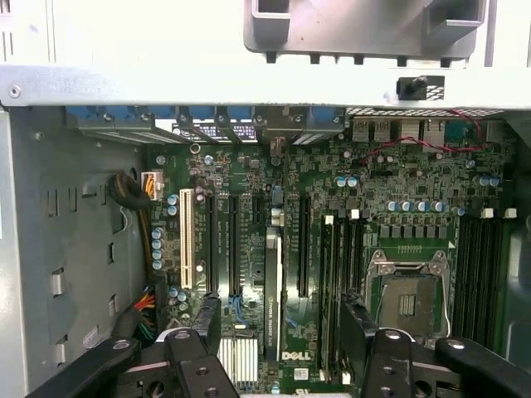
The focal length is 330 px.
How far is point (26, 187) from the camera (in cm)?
14.9
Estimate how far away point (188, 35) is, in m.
0.293
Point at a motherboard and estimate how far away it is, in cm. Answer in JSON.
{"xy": [397, 221], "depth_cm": 28.9}
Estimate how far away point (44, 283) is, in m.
0.162
